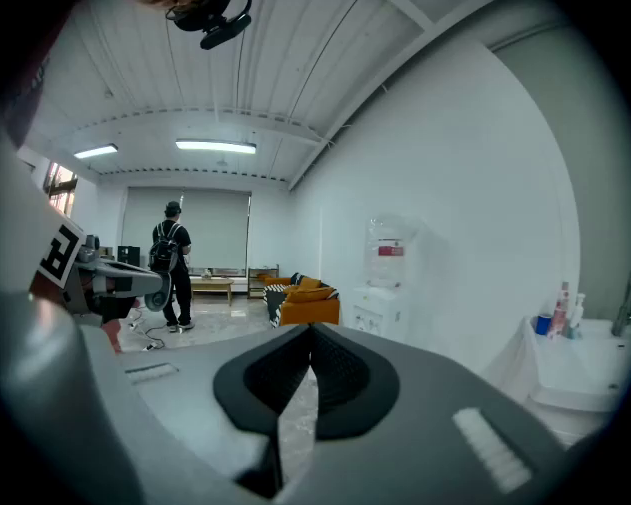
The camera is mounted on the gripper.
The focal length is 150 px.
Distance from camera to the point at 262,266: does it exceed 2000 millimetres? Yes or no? Yes
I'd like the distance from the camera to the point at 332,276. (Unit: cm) About 197.3 centimetres.
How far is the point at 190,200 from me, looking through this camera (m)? The camera is 3.033 metres from the point at 190,200.
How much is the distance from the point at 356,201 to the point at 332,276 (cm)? 98.8 centimetres
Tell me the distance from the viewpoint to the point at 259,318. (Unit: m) The point at 259,318 sits about 2.221 metres away.
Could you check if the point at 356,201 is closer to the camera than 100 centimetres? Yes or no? No
